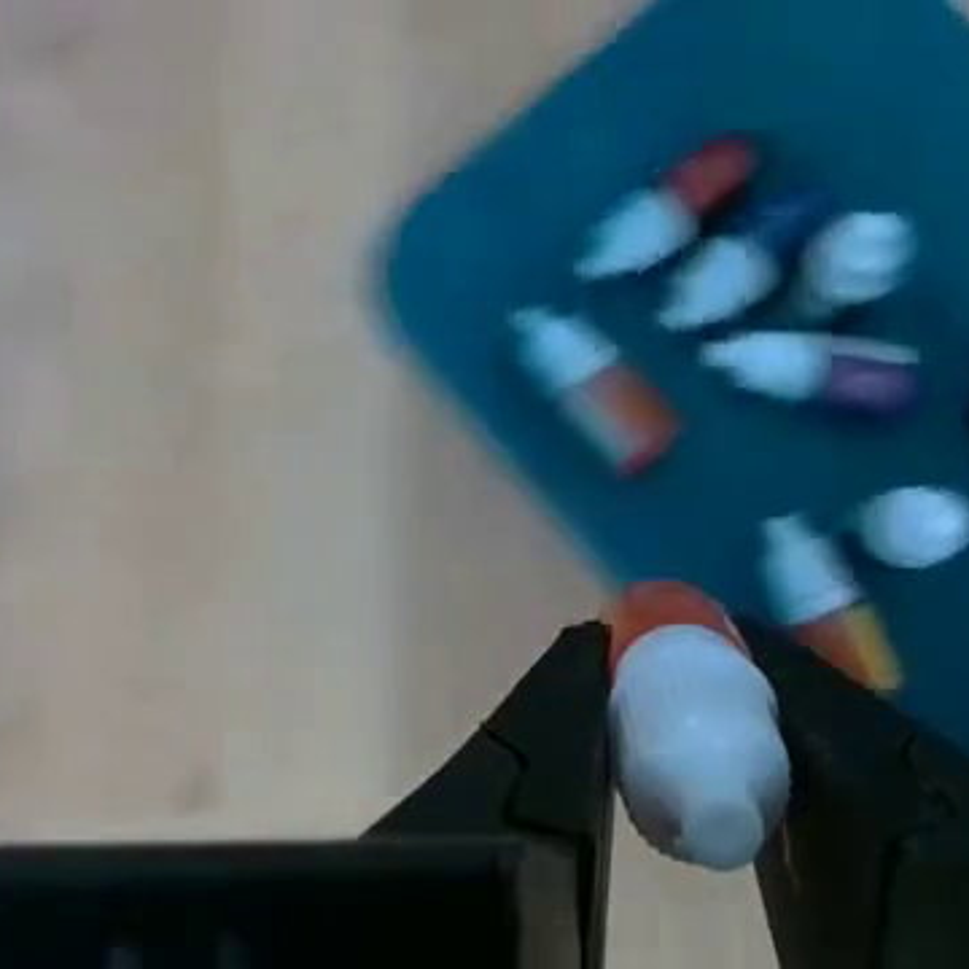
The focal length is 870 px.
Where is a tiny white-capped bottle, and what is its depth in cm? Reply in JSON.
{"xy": [916, 523], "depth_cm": 21.2}
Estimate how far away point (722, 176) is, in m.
0.227
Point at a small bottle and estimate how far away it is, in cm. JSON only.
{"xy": [617, 413], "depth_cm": 22.1}
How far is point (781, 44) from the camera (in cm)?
23.5
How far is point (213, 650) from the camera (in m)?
0.233
